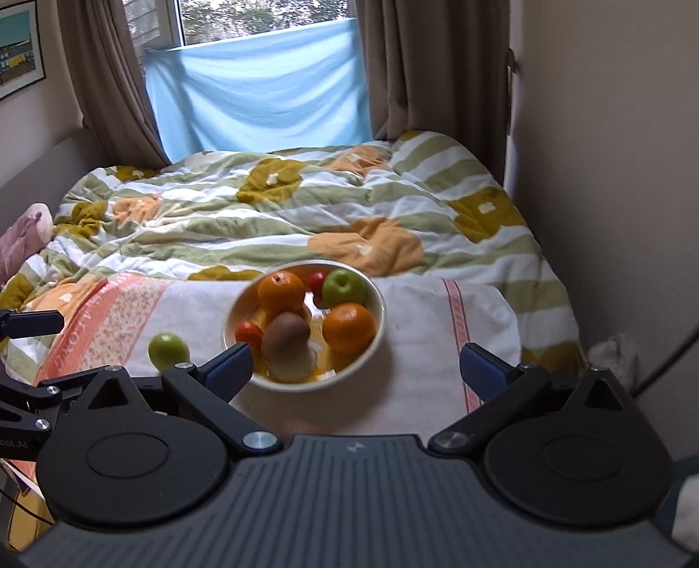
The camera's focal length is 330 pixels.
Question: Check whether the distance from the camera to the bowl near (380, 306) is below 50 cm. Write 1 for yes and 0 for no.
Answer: 1

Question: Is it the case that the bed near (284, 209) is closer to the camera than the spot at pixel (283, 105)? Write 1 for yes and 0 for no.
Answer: 1

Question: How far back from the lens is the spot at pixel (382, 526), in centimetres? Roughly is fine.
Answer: 4 cm from the camera.

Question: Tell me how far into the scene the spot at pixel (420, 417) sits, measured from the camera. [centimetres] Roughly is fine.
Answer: Roughly 30 cm.

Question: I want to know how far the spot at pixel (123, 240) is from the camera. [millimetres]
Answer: Roughly 957 mm from the viewpoint.

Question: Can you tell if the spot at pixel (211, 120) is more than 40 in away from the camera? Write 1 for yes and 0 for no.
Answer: 1

